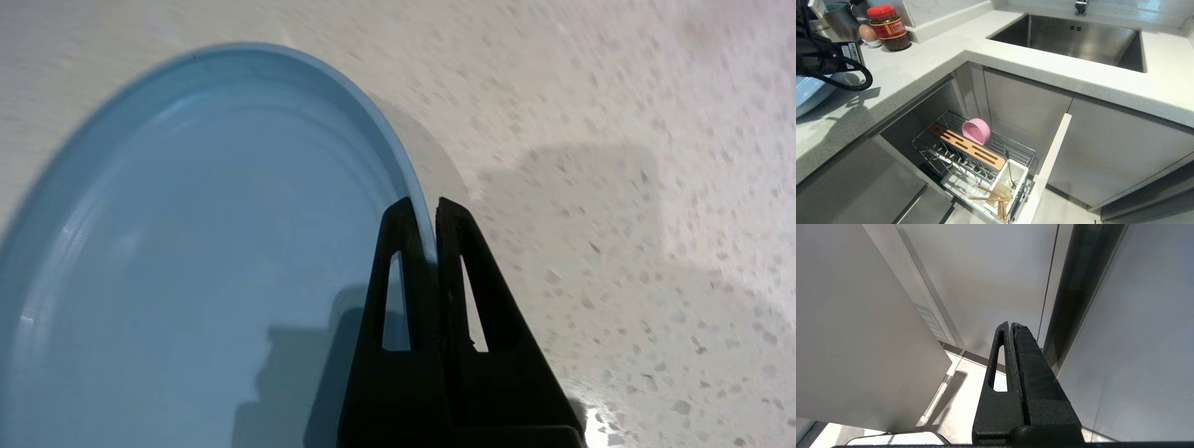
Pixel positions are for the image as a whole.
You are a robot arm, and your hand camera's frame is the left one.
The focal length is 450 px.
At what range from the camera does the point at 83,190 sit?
0.21m

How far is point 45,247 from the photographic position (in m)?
0.20

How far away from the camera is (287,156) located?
0.19 metres

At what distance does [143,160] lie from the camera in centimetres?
20.7

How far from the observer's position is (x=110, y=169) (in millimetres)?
209

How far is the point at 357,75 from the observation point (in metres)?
0.21

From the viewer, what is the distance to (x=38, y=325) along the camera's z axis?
193 mm

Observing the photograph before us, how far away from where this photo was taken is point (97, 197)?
20.9cm

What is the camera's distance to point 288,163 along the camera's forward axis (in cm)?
18.5
